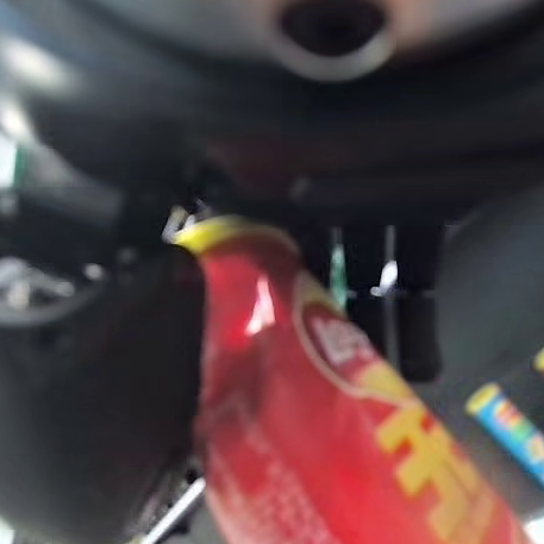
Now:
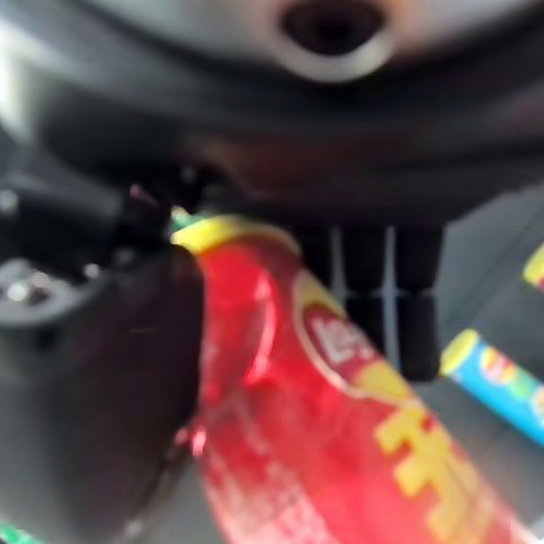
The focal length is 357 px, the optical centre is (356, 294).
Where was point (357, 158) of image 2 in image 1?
on the gripper
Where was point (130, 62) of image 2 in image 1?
on the gripper
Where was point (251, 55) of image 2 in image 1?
on the gripper
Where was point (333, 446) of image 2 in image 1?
moved
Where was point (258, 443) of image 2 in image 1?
moved
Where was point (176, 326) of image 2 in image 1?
on the gripper
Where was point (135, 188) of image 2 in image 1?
on the gripper
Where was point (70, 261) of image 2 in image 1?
on the gripper
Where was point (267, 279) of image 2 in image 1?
moved
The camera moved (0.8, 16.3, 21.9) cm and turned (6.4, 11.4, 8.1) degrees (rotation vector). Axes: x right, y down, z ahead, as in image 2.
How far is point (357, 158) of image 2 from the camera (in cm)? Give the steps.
In image 1: it moves with the camera, so can't triangulate
Depth by eye ≈ 5.4 cm
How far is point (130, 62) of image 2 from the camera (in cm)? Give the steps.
In image 1: it moves with the camera, so can't triangulate
Depth by eye ≈ 4.3 cm
